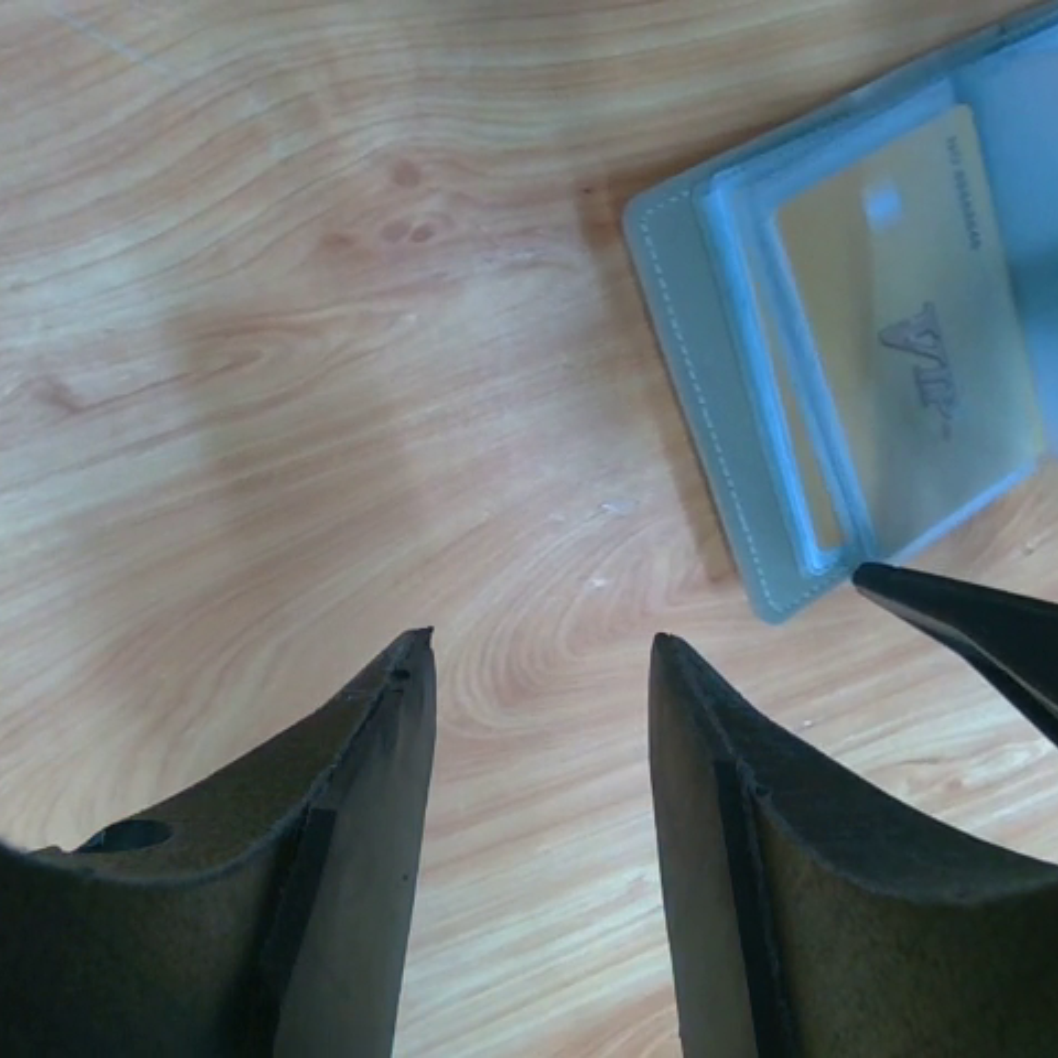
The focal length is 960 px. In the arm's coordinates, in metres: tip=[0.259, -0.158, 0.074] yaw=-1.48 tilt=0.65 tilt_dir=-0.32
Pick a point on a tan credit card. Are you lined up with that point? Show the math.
Tan credit card: pixel (891, 230)
Where the gripper would land if lowered straight down: (451, 528)
Offset right in the image ≈ 0.091 m
Offset up in the image ≈ 0.065 m
Image right, in the arm's axes = (cos(yaw), sin(yaw)) = (cos(-1.48), sin(-1.48)) = (0.091, -0.996)
Image up, in the arm's axes = (-sin(yaw), cos(yaw)) = (0.996, 0.091)
Move = offset right × image right + offset up × image up = 0.091 × (0.091, -0.996) + 0.065 × (0.996, 0.091) = (0.073, -0.085) m
New position = tip + move = (0.259, -0.158) + (0.073, -0.085) = (0.332, -0.243) m
Length of the move = √(0.073² + (-0.085)²) = 0.112 m
Lined up (within 0.02 m)? 0.112 ≥ 0.02, so no
